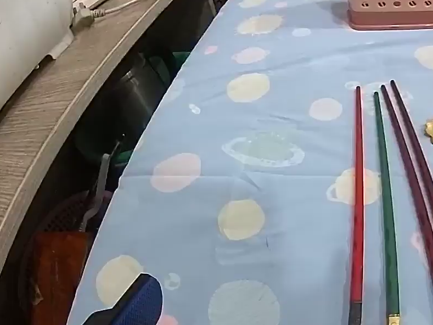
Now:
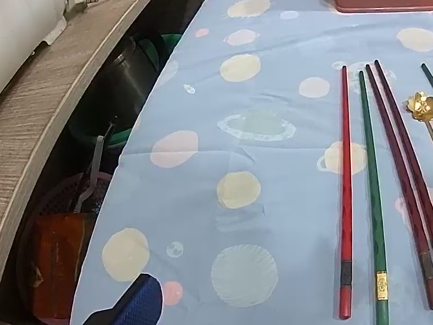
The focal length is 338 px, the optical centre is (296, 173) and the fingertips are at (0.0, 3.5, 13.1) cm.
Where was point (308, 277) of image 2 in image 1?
[313, 318]
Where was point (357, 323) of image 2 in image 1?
out of view
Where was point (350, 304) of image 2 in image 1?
out of view
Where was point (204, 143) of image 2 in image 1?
[207, 167]
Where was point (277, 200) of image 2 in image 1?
[283, 231]
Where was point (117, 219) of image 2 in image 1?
[114, 243]
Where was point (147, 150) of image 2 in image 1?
[147, 172]
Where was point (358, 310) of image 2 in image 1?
out of view
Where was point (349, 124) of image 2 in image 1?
[363, 149]
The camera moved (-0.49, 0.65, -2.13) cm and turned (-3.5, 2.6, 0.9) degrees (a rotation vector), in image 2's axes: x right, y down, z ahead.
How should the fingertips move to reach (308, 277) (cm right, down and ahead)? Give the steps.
Same point in image 1: (313, 318)
Lens distortion: too large to triangulate
Estimated depth: about 22.0 cm
Right of the camera: about 0.8 cm
Down from the camera: about 7.0 cm
From the fingertips = (right, down, depth) - fingertips = (0.8, 7.0, 22.0) - (0.0, 3.5, 13.1) = (0.8, 3.5, 8.9) cm
Would closing now pinch that exact spot? no
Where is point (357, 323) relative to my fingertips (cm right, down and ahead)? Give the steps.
Same point in image 1: out of view, so can't triangulate
Estimated depth: about 19.8 cm
Right of the camera: about 3.9 cm
Down from the camera: about 9.6 cm
From the fingertips = (right, down, depth) - fingertips = (3.9, 9.6, 19.8) - (0.0, 3.5, 13.1) = (3.9, 6.1, 6.7) cm
Would closing now pinch that exact spot? no
